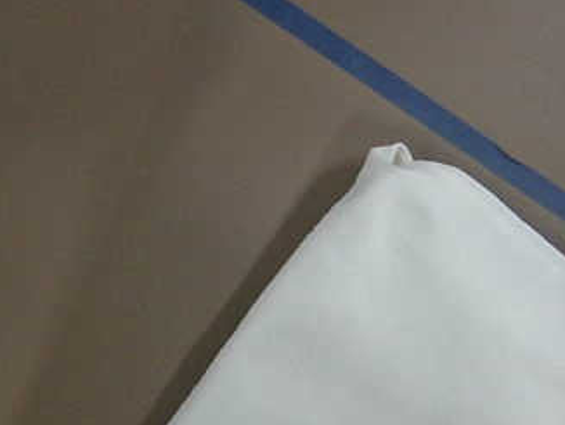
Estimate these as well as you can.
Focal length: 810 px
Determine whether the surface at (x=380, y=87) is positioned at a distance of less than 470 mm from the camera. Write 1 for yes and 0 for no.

1

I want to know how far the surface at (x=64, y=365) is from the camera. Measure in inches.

The camera is 11.0 in from the surface at (x=64, y=365).

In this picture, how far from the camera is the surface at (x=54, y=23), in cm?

It's about 28.3 cm away.

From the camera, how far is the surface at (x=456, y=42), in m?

About 0.310 m.

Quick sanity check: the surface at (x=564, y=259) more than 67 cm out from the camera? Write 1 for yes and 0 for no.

0

